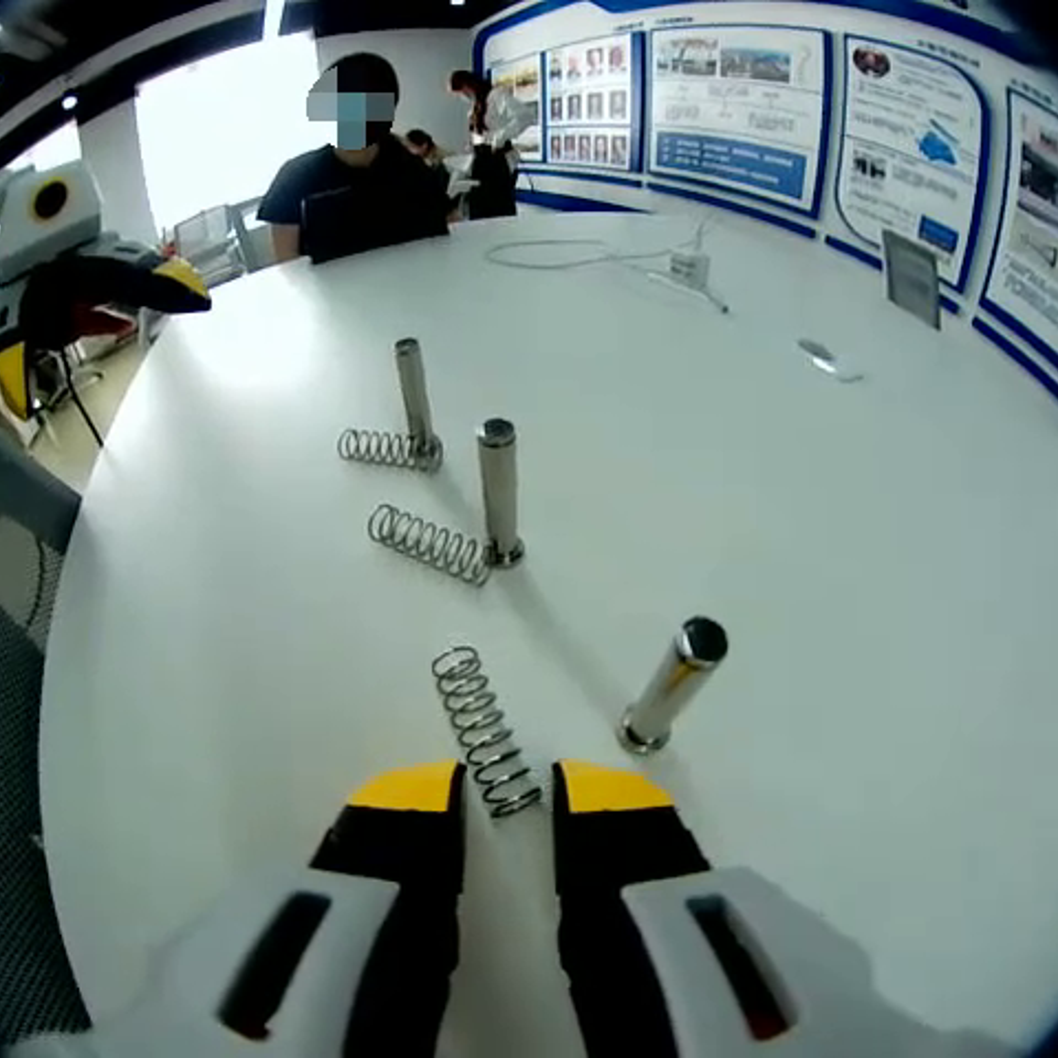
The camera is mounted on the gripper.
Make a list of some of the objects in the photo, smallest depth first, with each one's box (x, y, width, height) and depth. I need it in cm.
1. silver metal pin: [617, 617, 110, 139], 8.6 cm
2. metal spring: [432, 646, 110, 172], 12.6 cm
3. silver metal pin: [478, 419, 47, 147], 13.4 cm
4. metal spring: [366, 503, 126, 83], 17.8 cm
5. silver metal pin: [395, 337, 44, 117], 18.4 cm
6. metal spring: [337, 428, 106, 46], 22.3 cm
7. white power strip: [670, 251, 40, 40], 39.5 cm
8. black laptop: [302, 187, 145, 77], 54.3 cm
9. gray mesh chair: [174, 205, 73, 84], 219.6 cm

